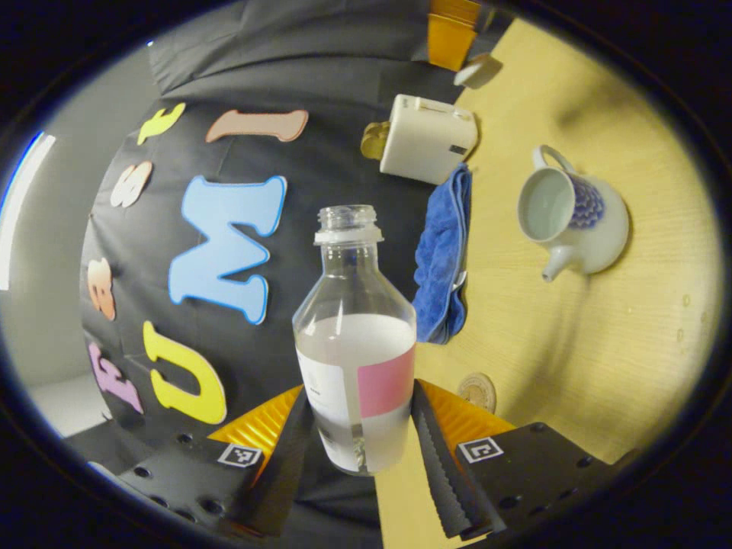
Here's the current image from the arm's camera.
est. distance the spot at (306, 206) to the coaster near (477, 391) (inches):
20.7
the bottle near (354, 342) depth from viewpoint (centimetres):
9.2
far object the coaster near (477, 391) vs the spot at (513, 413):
coaster near (477, 391)
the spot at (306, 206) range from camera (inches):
21.0
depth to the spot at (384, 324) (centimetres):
9.7
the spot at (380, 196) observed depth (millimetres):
547
